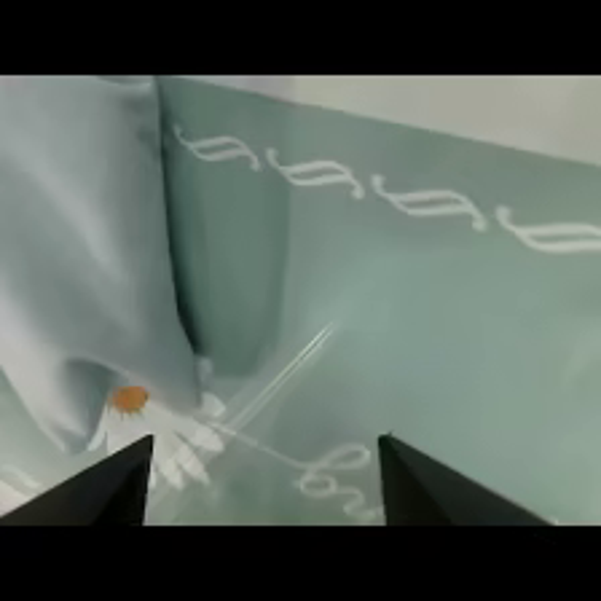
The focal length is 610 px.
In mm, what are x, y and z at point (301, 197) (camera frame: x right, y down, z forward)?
(13, -43, 192)

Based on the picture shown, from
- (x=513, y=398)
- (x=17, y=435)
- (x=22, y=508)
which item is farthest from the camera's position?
(x=17, y=435)

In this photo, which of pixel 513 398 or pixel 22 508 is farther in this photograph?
pixel 513 398

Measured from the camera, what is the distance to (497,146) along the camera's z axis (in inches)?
6.13

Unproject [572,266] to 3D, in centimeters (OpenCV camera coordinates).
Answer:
(8.0, -1.7, 15.9)

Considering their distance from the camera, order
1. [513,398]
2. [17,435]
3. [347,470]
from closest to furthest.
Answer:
[513,398] → [347,470] → [17,435]

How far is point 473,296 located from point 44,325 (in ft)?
0.490

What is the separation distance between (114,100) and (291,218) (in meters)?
0.070

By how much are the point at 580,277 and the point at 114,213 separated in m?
0.145

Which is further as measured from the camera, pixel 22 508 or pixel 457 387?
pixel 457 387

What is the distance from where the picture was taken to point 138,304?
225 millimetres

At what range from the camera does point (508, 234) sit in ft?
0.538

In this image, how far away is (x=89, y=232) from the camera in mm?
213

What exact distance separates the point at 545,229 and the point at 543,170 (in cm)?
1.5

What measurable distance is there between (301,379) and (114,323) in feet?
0.237

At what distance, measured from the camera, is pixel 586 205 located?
0.151 meters

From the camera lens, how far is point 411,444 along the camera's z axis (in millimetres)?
212

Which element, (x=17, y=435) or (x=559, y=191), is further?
(x=17, y=435)

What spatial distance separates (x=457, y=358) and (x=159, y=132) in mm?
123

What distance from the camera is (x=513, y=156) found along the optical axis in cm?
15.5

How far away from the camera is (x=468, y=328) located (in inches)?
7.16

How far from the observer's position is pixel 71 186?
208mm

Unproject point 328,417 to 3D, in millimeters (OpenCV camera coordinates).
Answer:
(25, 31, 228)
